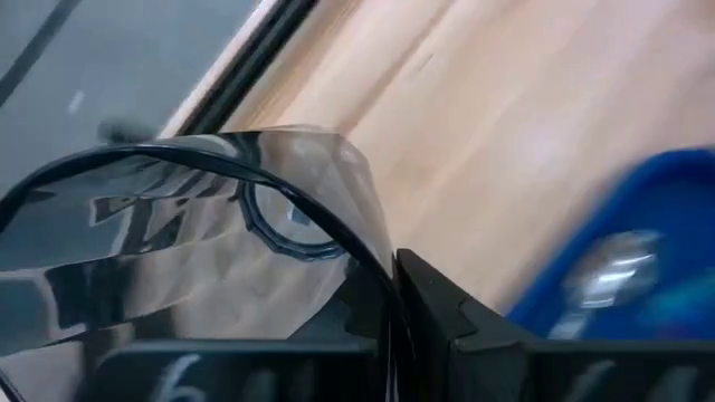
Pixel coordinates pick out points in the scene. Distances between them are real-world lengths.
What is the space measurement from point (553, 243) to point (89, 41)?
1.838 m

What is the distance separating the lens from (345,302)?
71 mm

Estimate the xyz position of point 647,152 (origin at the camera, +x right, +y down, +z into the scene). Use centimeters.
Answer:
(21.2, -3.8, 26.4)

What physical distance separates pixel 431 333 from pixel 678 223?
0.287 meters

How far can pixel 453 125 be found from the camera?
285 mm

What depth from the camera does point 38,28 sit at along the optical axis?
148.9 centimetres

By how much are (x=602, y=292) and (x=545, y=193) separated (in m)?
0.082

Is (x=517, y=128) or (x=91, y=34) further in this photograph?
(x=91, y=34)

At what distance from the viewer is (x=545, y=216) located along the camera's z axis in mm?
273

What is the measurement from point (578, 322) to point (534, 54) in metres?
0.205

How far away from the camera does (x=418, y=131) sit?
288 millimetres

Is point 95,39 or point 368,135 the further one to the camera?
point 95,39

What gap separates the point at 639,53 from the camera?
0.267 m

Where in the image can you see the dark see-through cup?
(223,257)

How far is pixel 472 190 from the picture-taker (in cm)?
28.1

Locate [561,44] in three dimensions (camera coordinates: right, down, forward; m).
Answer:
(0.155, -0.123, 0.275)

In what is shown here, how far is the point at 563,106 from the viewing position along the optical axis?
0.273m

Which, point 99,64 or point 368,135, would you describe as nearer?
point 368,135
